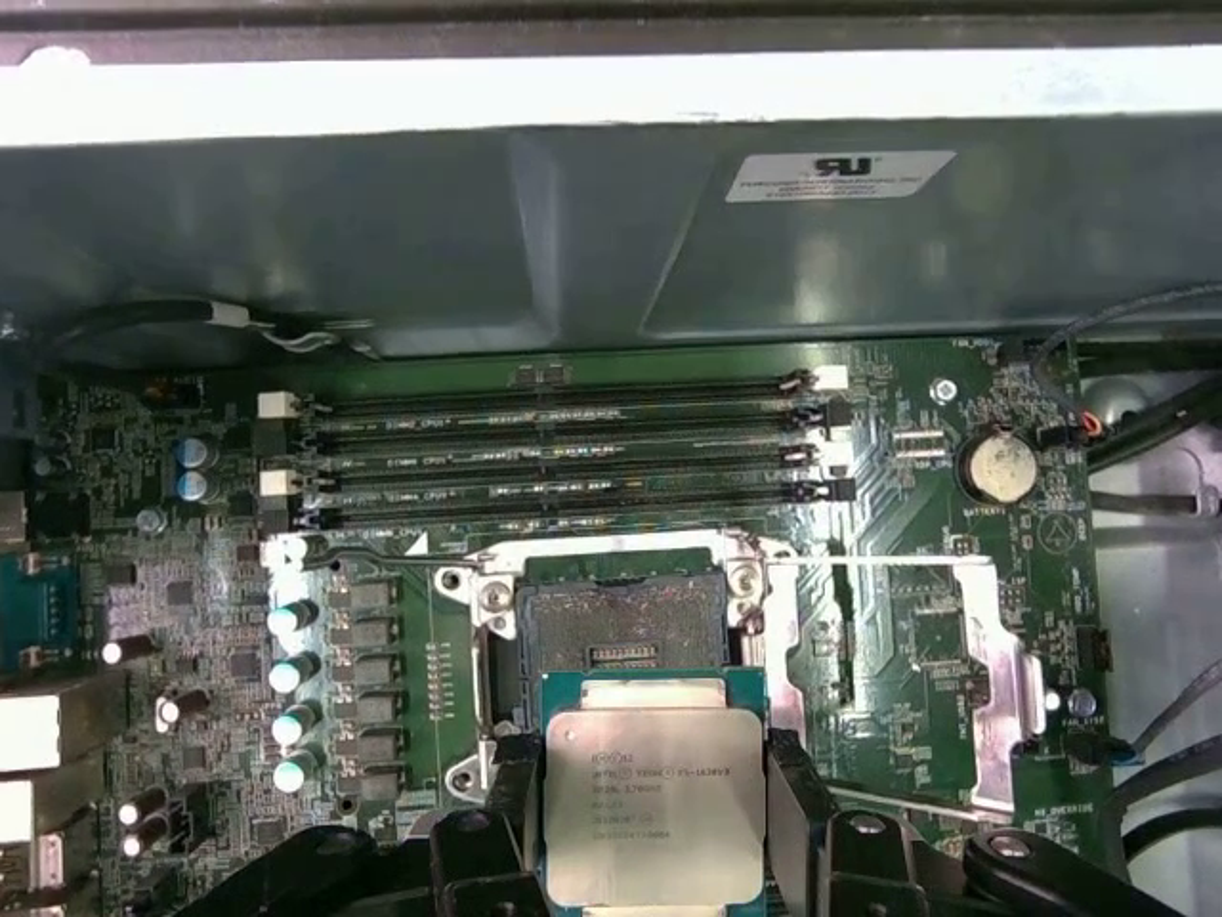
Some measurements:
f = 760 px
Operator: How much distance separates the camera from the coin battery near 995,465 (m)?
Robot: 0.22 m
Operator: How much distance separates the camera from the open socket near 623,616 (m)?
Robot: 0.21 m
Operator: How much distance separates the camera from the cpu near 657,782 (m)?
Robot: 0.15 m
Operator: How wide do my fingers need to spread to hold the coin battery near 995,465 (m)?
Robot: 0.02 m
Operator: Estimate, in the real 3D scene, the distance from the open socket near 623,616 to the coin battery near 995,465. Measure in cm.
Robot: 12 cm
